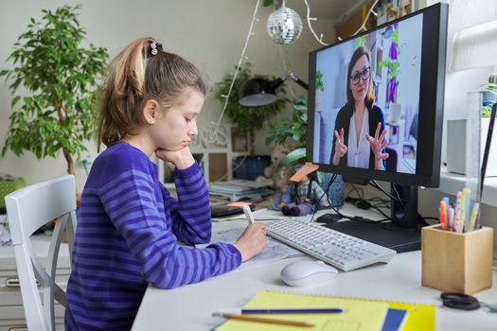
1. How wide do my fingers need to spread to hold the pen holder cup at [456, 259] (cm)? Round it.
The pen holder cup at [456, 259] is roughly 11 centimetres across.
2. Please give distance of the blue pen at [278, 311] from the monitor stand at [391, 230]. Give it in cm. Round it.
Taking depth into account, the blue pen at [278, 311] and the monitor stand at [391, 230] are 60 centimetres apart.
3. how wide would u say the monitor stand at [391, 230] is
Give it in cm. Round it.
To fit around the monitor stand at [391, 230], the fingers should spread 22 centimetres.
